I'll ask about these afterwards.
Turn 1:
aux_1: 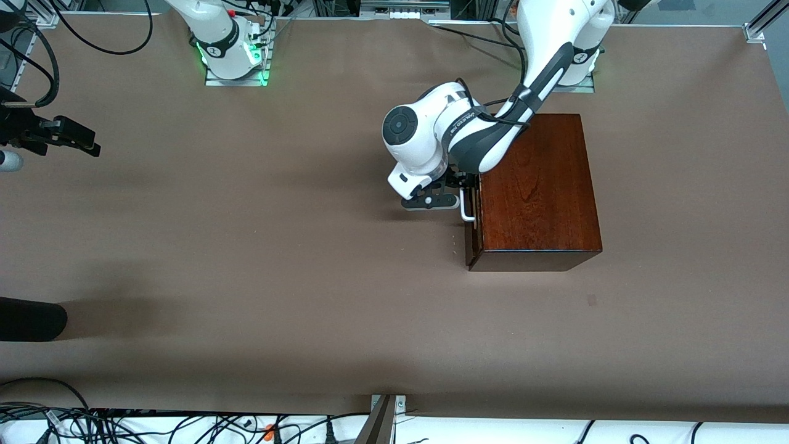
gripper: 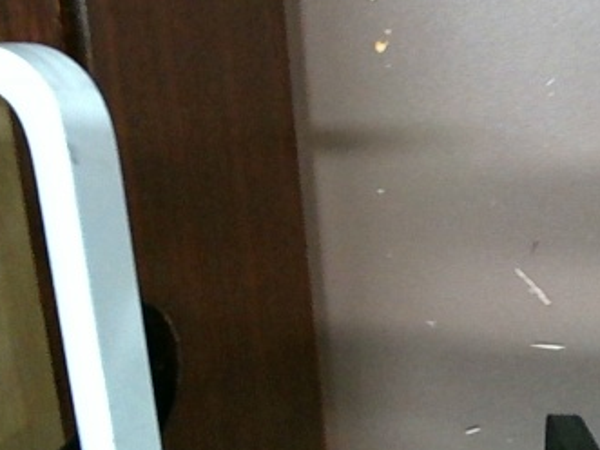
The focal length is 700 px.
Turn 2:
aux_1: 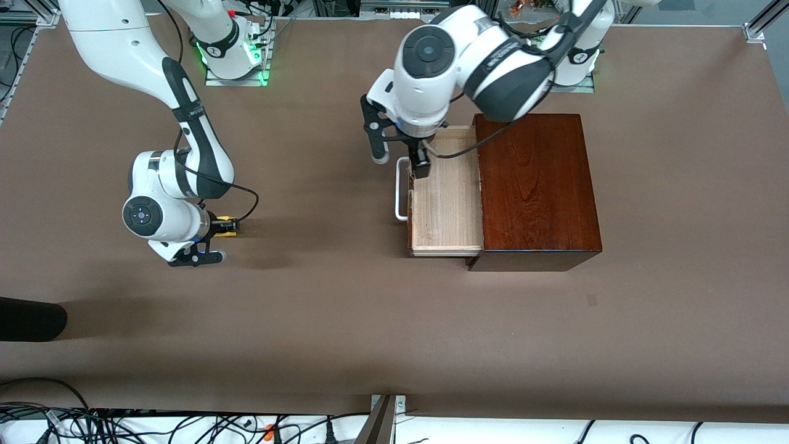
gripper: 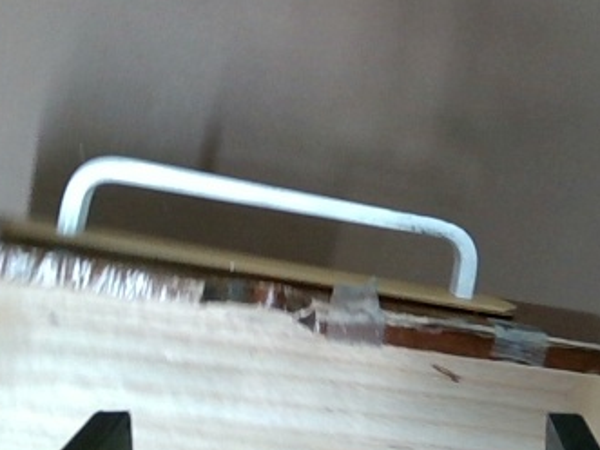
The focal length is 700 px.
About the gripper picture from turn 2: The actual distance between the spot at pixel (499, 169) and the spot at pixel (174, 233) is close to 20.1 cm.
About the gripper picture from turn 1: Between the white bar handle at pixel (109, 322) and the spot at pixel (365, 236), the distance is 15.4 cm.
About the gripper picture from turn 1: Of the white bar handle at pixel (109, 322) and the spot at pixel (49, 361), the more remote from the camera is the spot at pixel (49, 361).
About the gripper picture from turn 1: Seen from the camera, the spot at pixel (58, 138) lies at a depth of 11.9 cm.
